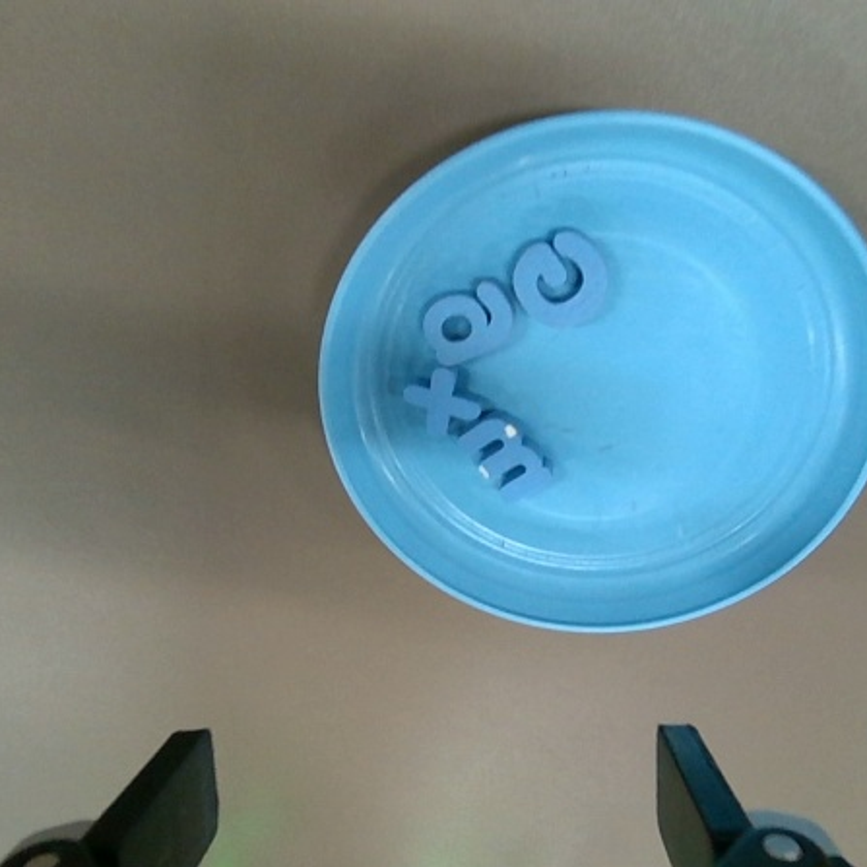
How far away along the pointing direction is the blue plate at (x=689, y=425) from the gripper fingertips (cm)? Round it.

12 cm

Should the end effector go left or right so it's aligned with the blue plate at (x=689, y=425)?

Right

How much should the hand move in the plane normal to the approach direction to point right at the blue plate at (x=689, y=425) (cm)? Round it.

9 cm right, 6 cm up

